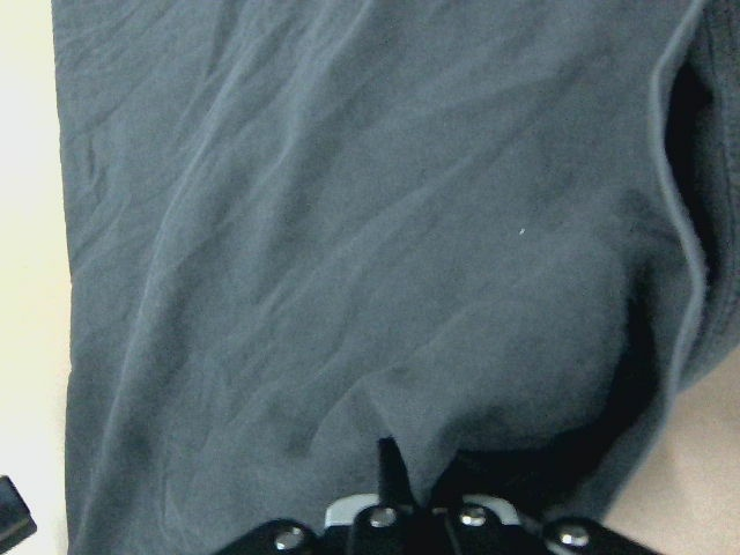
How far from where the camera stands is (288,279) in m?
0.293

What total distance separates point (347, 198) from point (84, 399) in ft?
0.698

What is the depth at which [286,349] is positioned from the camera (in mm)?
289

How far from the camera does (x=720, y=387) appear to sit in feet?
0.591

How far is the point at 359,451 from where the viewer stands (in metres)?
0.238

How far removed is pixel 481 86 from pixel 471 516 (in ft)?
0.658

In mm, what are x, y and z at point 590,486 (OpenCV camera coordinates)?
(84, 81, 205)

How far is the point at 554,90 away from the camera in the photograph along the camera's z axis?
240 mm

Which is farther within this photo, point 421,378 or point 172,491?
point 172,491

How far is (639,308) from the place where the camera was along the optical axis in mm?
218

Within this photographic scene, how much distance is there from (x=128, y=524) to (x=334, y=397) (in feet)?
0.484

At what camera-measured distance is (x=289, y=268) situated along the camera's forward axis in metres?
0.293

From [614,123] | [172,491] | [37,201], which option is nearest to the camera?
[614,123]

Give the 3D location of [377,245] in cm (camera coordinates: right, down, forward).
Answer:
(0.3, -1.5, 26.9)

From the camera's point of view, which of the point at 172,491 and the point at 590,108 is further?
the point at 172,491

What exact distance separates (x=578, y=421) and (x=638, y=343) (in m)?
0.039

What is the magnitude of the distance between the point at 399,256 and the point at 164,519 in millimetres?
194

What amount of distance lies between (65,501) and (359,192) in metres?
0.230

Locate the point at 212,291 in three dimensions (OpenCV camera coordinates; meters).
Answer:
(-0.090, 0.009, 0.302)

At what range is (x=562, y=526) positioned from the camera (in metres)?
0.116

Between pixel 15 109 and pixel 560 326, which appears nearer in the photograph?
pixel 560 326

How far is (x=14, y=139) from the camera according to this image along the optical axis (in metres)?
0.384

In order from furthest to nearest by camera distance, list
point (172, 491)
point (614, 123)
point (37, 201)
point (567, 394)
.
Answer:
point (37, 201) > point (172, 491) > point (614, 123) > point (567, 394)
